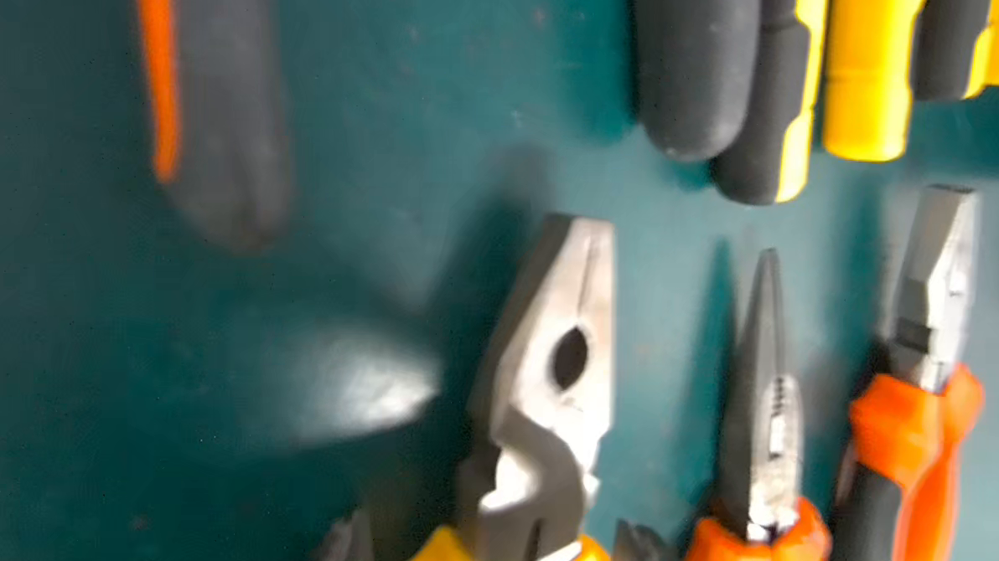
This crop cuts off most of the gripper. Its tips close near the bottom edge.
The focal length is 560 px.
Q: Side offset from my fingertips to the pliers located at (913, 414)? Tell me briefly.
A: 0.125 m right, approximately.
Q: Estimate the camera's range to the pliers located at (913, 414). Answer in a sentence.
A: The depth is 0.167 m.
